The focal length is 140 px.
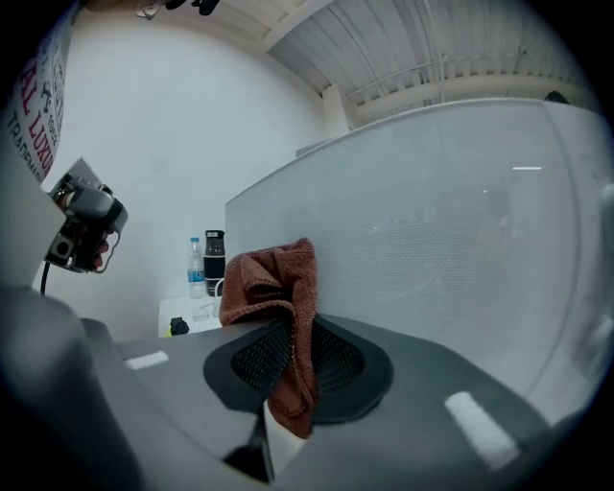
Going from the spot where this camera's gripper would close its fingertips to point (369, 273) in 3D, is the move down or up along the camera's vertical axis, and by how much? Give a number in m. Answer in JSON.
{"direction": "up", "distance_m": 0.033}

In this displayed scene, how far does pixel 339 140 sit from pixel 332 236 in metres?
0.073

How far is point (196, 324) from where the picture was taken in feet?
0.832

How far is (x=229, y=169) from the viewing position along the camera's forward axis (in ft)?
1.988

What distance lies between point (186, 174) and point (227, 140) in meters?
0.282

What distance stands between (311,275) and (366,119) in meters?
2.724

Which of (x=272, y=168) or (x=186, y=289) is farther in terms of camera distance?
(x=272, y=168)

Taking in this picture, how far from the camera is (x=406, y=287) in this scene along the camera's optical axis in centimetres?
7.1

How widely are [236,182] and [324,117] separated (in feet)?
4.700

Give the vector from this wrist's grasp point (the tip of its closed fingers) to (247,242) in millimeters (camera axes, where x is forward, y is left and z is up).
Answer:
(76, 69, 53)

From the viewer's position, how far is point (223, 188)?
23.06 inches

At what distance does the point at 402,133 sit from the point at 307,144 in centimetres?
125.5

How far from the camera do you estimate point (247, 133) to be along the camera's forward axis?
2.206 ft

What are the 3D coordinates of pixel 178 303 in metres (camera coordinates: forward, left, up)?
(0.374, 0.426, -0.206)

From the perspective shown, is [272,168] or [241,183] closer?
[241,183]

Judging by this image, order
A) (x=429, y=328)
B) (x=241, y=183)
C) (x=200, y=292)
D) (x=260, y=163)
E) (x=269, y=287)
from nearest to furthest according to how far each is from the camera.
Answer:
(x=429, y=328)
(x=269, y=287)
(x=200, y=292)
(x=241, y=183)
(x=260, y=163)

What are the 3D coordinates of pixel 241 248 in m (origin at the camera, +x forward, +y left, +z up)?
(0.196, 0.092, -0.009)

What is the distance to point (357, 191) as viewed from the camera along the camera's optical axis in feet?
0.294

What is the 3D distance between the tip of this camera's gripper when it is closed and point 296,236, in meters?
0.061

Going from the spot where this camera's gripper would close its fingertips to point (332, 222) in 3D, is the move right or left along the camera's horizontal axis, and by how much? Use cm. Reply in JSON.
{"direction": "right", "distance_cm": 2.6}

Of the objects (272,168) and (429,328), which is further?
(272,168)

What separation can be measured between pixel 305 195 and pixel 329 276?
0.069 metres

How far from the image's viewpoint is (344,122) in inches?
47.96

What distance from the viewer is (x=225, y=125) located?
0.572 meters

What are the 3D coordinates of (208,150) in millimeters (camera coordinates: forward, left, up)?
(522, 442, 420)

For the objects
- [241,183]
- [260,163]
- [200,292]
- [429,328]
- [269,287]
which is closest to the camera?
[429,328]

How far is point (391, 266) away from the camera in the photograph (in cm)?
7.7
